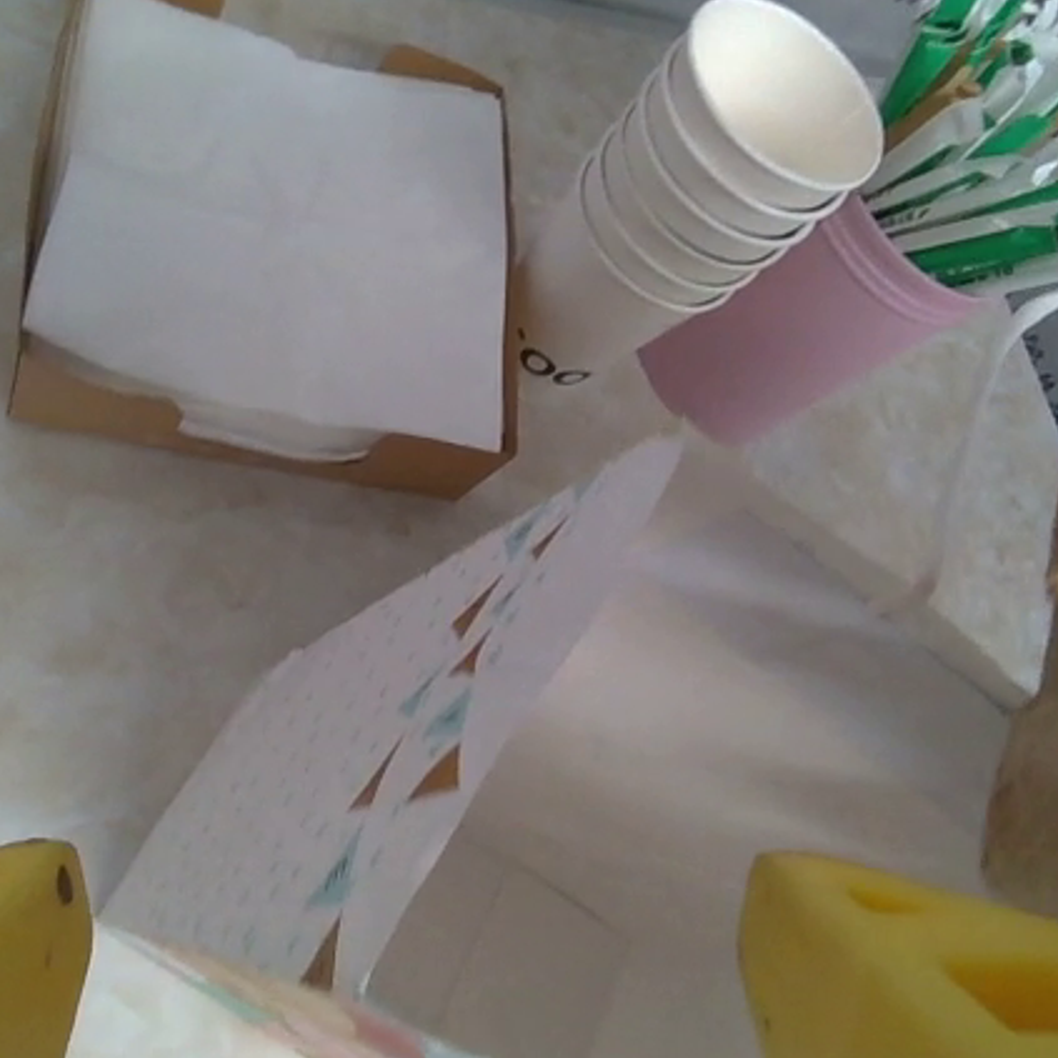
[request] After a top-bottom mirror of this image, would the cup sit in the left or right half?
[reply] Right.
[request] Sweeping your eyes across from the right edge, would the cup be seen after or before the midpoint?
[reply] Before.
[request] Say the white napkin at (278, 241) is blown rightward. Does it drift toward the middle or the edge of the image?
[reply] The middle.
